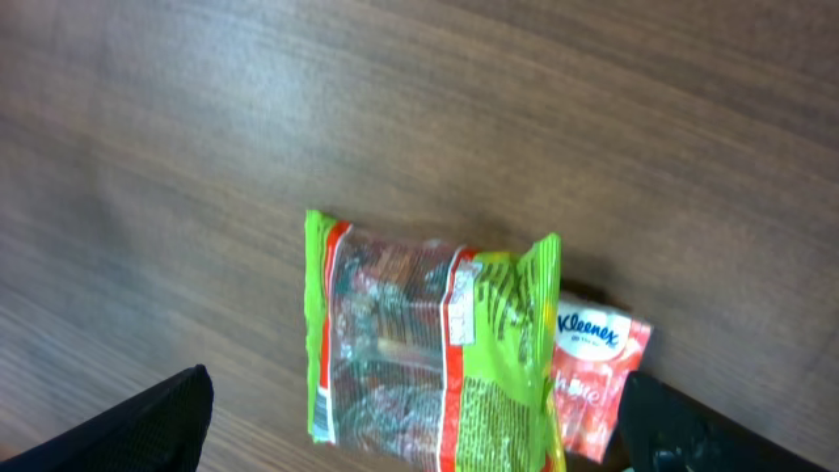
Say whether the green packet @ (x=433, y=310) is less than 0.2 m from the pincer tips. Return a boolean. True
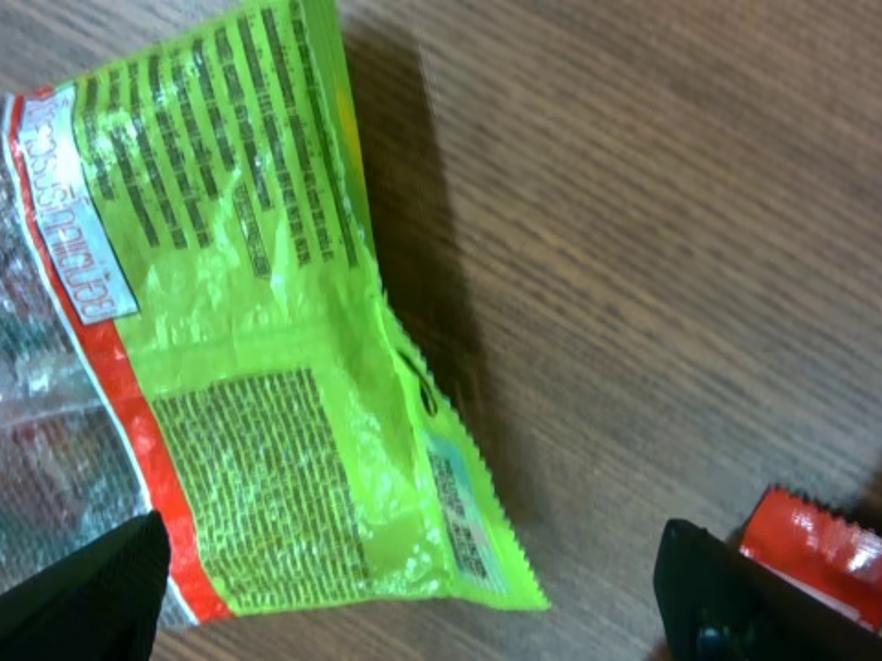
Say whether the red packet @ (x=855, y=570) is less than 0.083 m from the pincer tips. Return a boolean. False
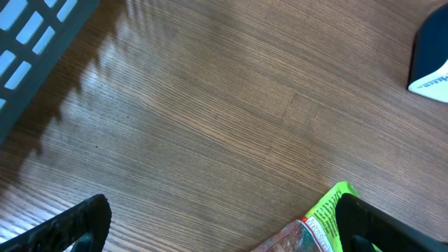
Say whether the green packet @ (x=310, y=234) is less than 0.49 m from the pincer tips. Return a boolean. True
